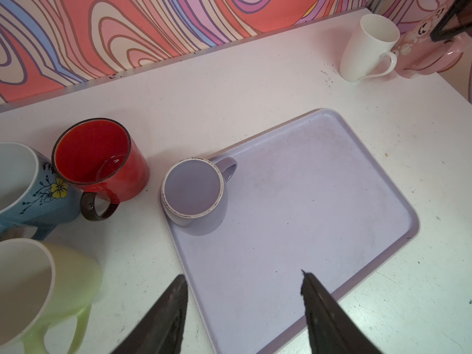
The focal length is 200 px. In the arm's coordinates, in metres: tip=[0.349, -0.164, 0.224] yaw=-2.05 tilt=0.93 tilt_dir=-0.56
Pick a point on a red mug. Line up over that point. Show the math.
Red mug: at (97, 157)
Going straight down, the gripper lands at: (227, 282)
Gap right in the image: about -0.204 m
Gap up in the image: about 0.160 m
Image right, in the arm's axes = (cos(yaw), sin(yaw)) = (cos(-2.05), sin(-2.05)) = (-0.461, -0.887)
Image up, in the arm's axes = (-sin(yaw), cos(yaw)) = (0.887, -0.461)
Move = gap right * image right + gap up * image up = -0.204 * (-0.461, -0.887) + 0.160 * (0.887, -0.461) = (0.236, 0.107) m
Goal = tip + move = (0.349, -0.164) + (0.236, 0.107) = (0.585, -0.057) m
Length of the move = sqrt(0.236^2 + 0.107^2) = 0.259 m
Lined up before moving (within 0.02 m)? 0.259 >= 0.02, so no
